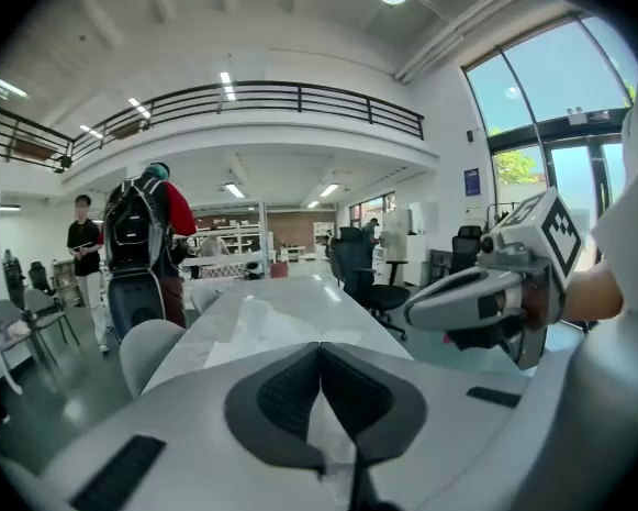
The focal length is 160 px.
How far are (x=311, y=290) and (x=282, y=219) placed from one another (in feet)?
15.11

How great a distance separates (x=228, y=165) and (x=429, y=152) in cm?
391.2

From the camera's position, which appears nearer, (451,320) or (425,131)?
(451,320)

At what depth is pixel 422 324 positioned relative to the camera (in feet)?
0.41

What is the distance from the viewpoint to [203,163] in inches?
102.64

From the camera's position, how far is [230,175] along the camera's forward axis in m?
3.38

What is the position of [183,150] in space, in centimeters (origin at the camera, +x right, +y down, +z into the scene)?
(-190.7, -152.5, 174.3)

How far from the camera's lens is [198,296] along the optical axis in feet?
2.39

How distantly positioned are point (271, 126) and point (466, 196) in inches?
126.39

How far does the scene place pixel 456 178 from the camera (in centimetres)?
228.7

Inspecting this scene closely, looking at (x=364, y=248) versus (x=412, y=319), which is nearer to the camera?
(x=412, y=319)

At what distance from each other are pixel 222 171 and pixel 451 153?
179.85 inches

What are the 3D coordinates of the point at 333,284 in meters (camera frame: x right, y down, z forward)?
(0.085, 0.170, 0.972)

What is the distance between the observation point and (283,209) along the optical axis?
200.51 inches

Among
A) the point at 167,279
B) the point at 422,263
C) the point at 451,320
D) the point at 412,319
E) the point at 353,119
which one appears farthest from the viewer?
the point at 422,263

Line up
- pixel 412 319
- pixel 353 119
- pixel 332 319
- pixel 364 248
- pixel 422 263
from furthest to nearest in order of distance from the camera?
pixel 422 263 > pixel 353 119 > pixel 364 248 > pixel 332 319 > pixel 412 319

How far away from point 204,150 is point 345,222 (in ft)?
14.67

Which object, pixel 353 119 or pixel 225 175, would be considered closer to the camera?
pixel 353 119

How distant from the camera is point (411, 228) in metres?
3.25

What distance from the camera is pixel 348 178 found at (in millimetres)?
4240

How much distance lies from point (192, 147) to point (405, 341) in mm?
3622

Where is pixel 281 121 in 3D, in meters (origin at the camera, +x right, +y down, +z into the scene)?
(-0.509, -1.864, 1.924)

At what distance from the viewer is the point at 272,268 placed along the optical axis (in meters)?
2.79
